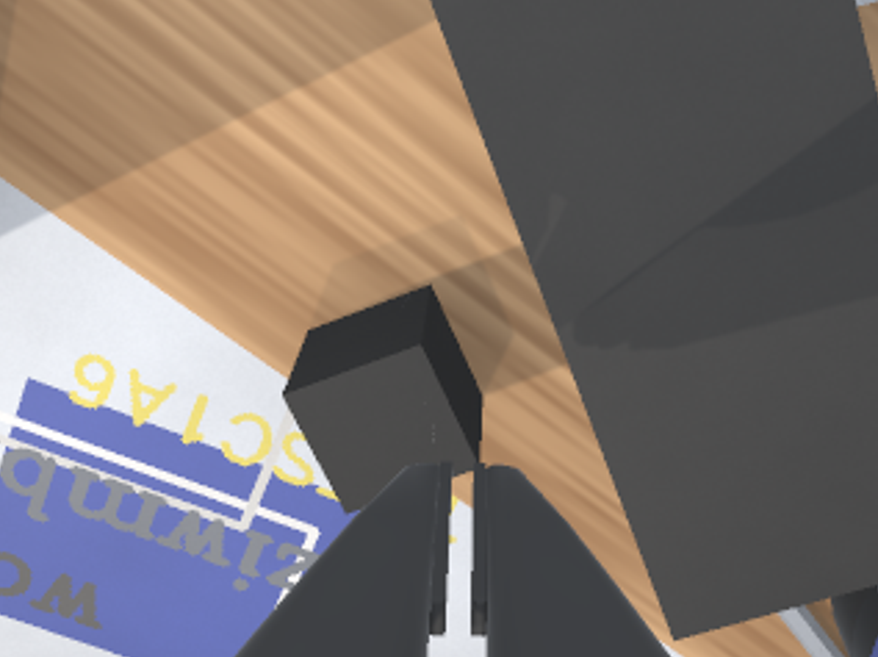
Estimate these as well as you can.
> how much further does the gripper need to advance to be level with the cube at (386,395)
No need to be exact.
0.04 m
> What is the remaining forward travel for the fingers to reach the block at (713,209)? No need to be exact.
0.02 m
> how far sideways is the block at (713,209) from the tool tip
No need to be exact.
right: 0.03 m
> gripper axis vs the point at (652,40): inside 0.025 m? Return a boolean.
false
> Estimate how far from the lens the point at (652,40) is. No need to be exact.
0.14 m
